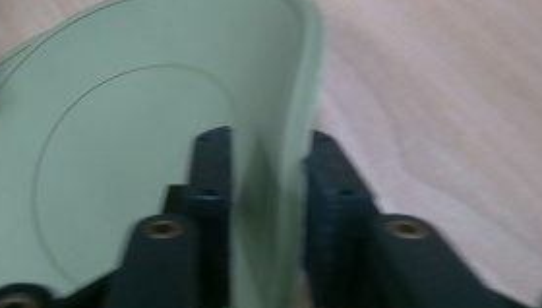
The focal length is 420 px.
distance from camera to the surface at [246, 82]	14.0 centimetres
the surface at [49, 184] depth	15.1 centimetres
measured depth of the surface at [366, 285]	7.6 centimetres
